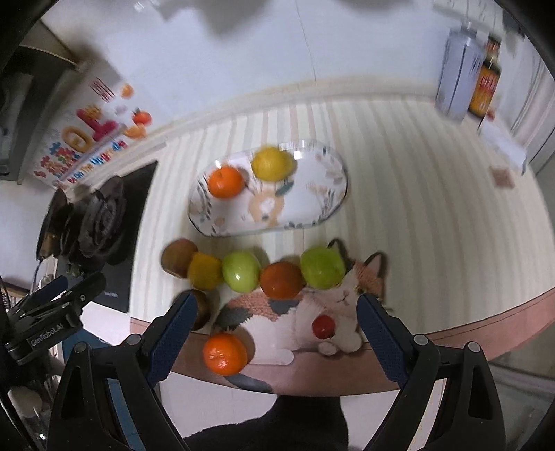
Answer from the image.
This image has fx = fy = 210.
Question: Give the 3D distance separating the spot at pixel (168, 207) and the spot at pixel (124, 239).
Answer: 6.3 inches

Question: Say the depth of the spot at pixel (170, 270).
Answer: 12.1 inches

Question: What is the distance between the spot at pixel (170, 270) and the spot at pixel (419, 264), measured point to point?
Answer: 14.8 inches

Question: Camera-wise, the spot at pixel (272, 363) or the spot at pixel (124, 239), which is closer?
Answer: the spot at pixel (272, 363)

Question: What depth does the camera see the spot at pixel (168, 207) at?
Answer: 16.7 inches

